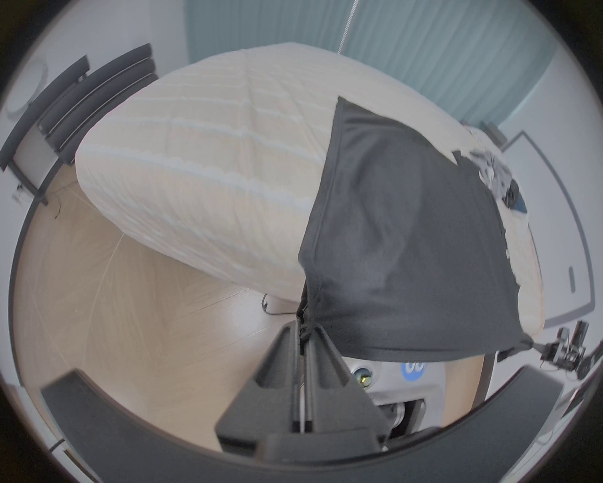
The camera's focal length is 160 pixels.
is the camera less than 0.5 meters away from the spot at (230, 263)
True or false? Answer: True
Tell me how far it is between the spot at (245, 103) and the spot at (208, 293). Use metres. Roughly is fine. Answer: 0.52 meters
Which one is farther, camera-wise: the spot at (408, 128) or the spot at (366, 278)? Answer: The spot at (408, 128)
